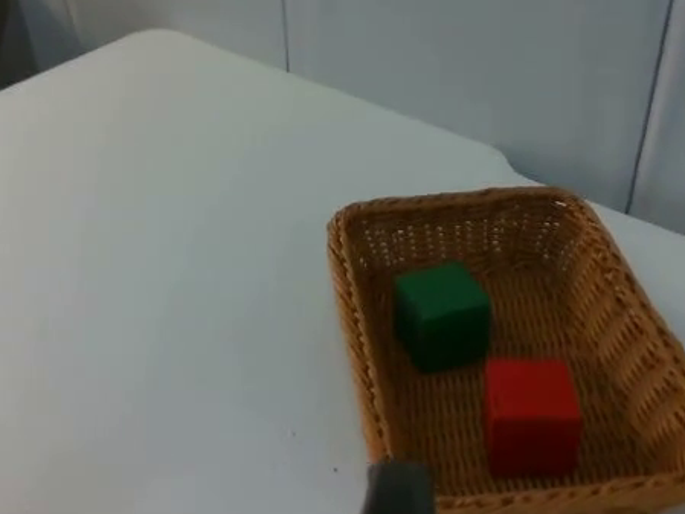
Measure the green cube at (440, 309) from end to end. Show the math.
Actual span ~ 6.8 cm
Opposite edges: (430, 267), (454, 366)
Apparent span = sqrt((454 - 430)**2 + (366 - 267)**2) = 102 px
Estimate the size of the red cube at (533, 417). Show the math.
Actual span ~ 6.6 cm
Opposite edges: (533, 360), (533, 475)
Apparent span = 475 - 360 = 115 px
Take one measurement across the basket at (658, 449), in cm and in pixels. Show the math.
Actual span ~ 19.5 cm
Opposite edges: (357, 394), (666, 330)
Apparent span = sqrt((666 - 357)**2 + (394 - 330)**2) = 316 px
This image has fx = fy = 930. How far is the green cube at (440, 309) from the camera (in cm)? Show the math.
Distance from the camera = focal length * actual span / apparent span = 930 * 6.8 / 102 = 62.0 cm
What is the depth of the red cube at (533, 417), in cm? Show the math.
Distance from the camera = focal length * actual span / apparent span = 930 * 6.6 / 115 = 53.4 cm
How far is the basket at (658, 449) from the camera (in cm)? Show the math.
Distance from the camera = focal length * actual span / apparent span = 930 * 19.5 / 316 = 57.4 cm
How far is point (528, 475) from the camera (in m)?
0.55
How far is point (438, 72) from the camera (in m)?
0.87
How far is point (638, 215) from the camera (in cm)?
80.8
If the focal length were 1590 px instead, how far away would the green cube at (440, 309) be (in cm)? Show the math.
Distance from the camera = focal length * actual span / apparent span = 1590 * 6.8 / 102 = 106.0 cm
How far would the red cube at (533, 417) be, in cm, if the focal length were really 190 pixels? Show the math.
Distance from the camera = focal length * actual span / apparent span = 190 * 6.6 / 115 = 10.9 cm
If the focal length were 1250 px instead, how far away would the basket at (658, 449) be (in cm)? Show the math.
Distance from the camera = focal length * actual span / apparent span = 1250 * 19.5 / 316 = 77.1 cm
